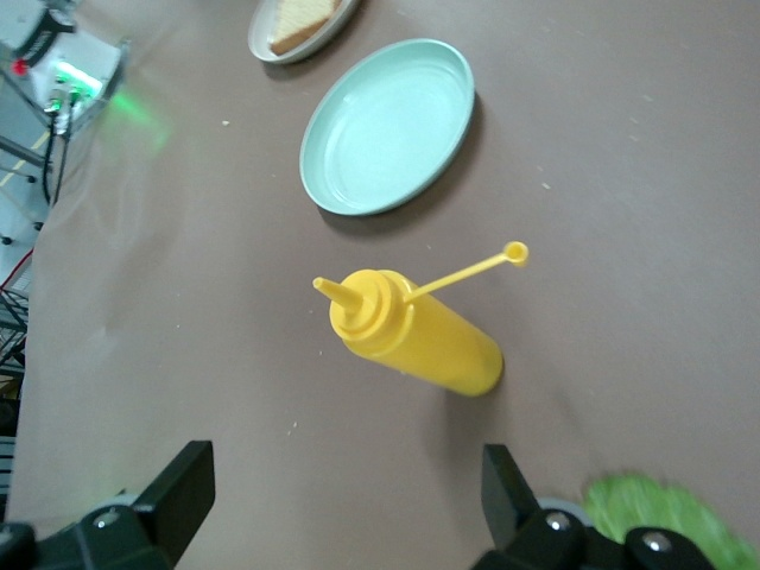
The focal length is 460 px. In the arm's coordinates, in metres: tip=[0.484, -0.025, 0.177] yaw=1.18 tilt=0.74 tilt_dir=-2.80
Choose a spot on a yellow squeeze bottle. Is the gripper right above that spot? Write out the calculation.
Yellow squeeze bottle: pixel (388, 321)
Spot straight below the gripper: (508, 465)
Gap right in the picture ≈ -0.006 m
Gap up in the picture ≈ 0.062 m
Picture right, in the arm's axes = (cos(yaw), sin(yaw)) = (cos(1.18), sin(1.18)) = (0.381, 0.925)
Picture up, in the arm's axes = (-sin(yaw), cos(yaw)) = (-0.925, 0.381)
Move = gap right * picture right + gap up * picture up = -0.006 * (0.381, 0.925) + 0.062 * (-0.925, 0.381) = (-0.060, 0.018) m
Target = tip + move = (0.484, -0.025) + (-0.060, 0.018) = (0.424, -0.007) m
Length of the move = sqrt((-0.060)^2 + 0.018^2) = 0.063 m
Lined up (within 0.02 m)? 0.063 >= 0.02, so no
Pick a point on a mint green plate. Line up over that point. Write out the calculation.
Mint green plate: pixel (386, 130)
Spot straight below the gripper: (508, 465)
Gap right in the picture ≈ -0.085 m
Gap up in the picture ≈ 0.325 m
Picture right, in the arm's axes = (cos(yaw), sin(yaw)) = (cos(1.18), sin(1.18)) = (0.381, 0.925)
Picture up, in the arm's axes = (-sin(yaw), cos(yaw)) = (-0.925, 0.381)
Move = gap right * picture right + gap up * picture up = -0.085 * (0.381, 0.925) + 0.325 * (-0.925, 0.381) = (-0.333, 0.045) m
Target = tip + move = (0.484, -0.025) + (-0.333, 0.045) = (0.151, 0.020) m
Length of the move = sqrt((-0.333)^2 + 0.045^2) = 0.336 m
Lined up before the move (within 0.02 m)? 0.336 >= 0.02, so no
